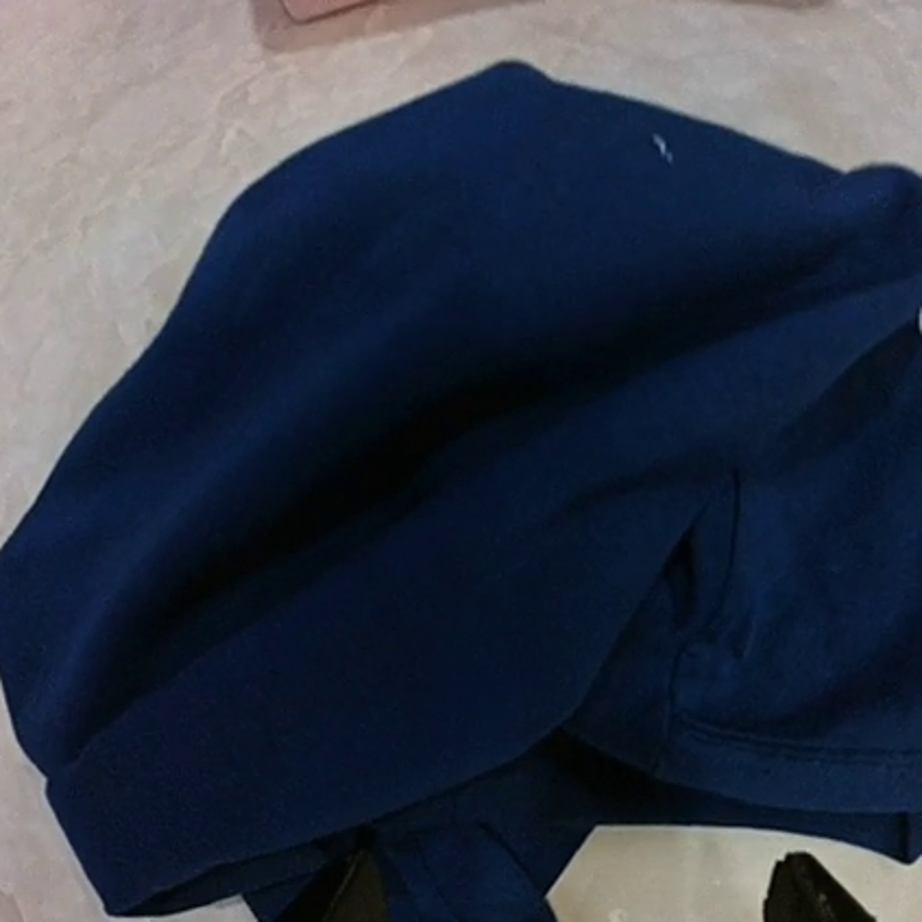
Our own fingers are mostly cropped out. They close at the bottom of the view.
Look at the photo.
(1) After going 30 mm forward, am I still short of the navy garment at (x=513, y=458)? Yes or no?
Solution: yes
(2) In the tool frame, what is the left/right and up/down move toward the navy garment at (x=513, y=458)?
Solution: left 11 mm, then up 40 mm
